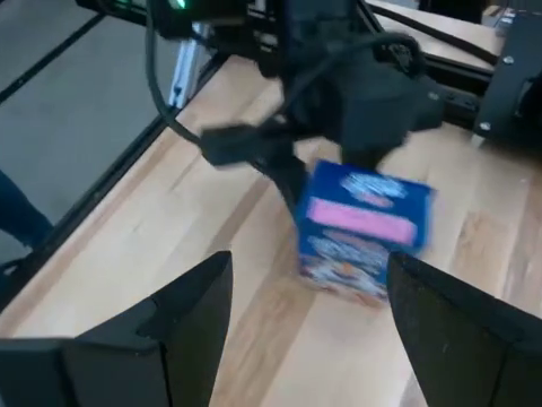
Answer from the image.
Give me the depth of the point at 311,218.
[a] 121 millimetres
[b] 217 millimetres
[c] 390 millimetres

b

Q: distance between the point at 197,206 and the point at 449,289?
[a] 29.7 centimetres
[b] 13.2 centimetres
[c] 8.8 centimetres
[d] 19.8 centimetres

a

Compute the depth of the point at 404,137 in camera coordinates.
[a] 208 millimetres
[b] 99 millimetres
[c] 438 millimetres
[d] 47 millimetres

a

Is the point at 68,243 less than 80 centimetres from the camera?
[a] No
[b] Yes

b

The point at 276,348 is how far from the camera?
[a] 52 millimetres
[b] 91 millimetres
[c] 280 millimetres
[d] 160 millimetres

c

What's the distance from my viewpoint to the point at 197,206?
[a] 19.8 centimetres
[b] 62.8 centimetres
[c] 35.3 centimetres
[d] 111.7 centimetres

c

